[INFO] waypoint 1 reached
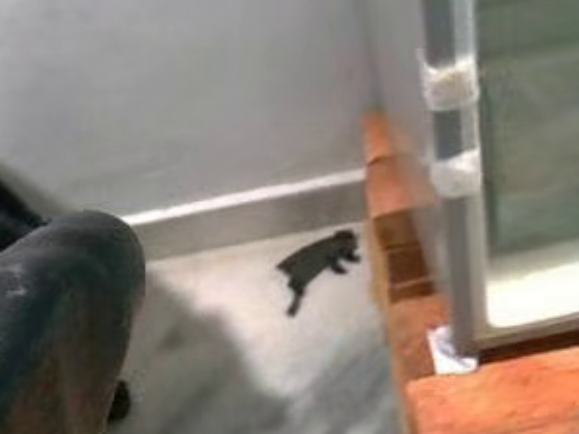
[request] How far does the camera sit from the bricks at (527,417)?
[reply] 678 mm
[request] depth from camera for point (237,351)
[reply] 1025 mm
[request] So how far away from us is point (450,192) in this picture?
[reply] 568 mm
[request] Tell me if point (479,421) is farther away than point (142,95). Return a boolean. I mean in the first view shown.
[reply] False
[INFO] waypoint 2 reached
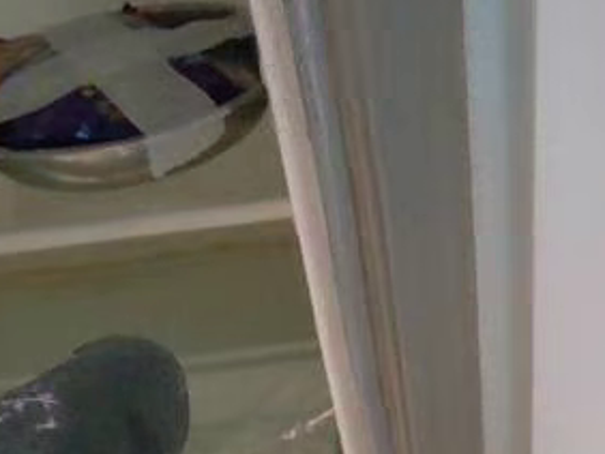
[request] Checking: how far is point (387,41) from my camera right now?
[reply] 199 mm
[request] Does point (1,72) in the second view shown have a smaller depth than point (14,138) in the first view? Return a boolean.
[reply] True
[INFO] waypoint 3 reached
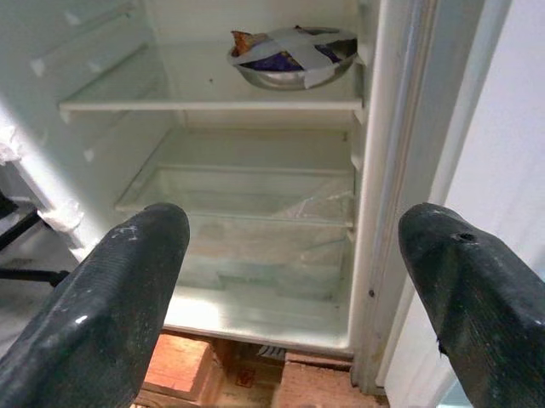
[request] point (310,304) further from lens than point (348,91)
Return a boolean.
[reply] True
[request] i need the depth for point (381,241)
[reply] 328 mm
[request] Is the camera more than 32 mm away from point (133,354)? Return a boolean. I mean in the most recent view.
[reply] True
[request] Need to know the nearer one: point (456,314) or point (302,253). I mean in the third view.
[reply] Point (456,314)
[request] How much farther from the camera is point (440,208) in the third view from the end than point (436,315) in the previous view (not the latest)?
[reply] 353 mm
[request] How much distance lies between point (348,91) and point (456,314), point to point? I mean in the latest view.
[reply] 347 mm
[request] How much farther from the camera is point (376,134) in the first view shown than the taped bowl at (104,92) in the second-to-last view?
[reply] 568 mm
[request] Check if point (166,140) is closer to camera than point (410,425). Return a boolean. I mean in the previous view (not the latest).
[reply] False
